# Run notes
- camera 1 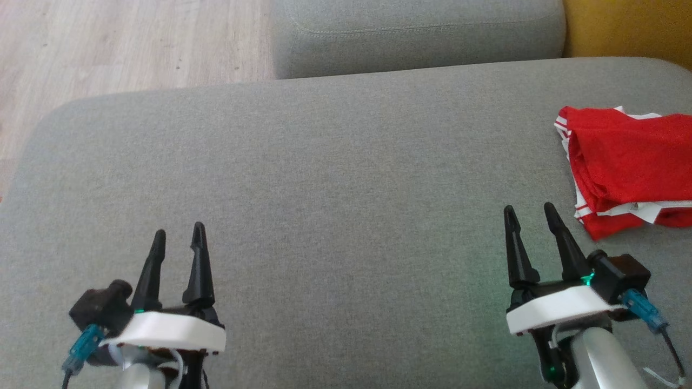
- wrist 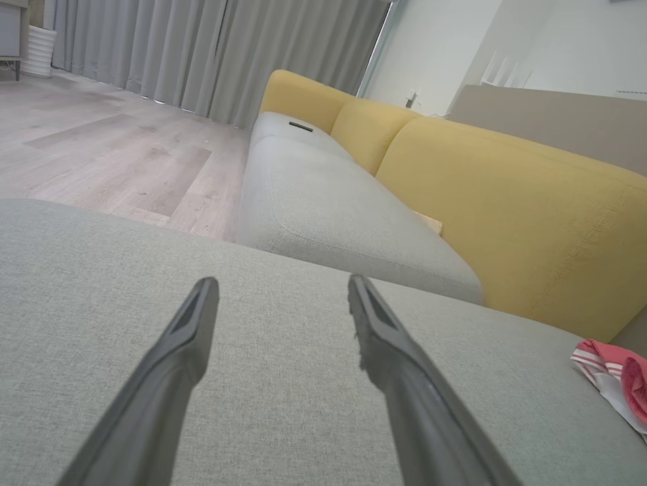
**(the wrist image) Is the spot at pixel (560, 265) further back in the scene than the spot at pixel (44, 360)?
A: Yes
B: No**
A

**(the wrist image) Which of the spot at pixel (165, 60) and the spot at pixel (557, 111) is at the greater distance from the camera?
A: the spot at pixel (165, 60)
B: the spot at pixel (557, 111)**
A

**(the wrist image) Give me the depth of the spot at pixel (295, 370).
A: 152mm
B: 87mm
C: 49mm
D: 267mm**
D

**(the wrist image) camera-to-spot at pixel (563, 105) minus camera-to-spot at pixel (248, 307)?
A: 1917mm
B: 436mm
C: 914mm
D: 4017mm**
C

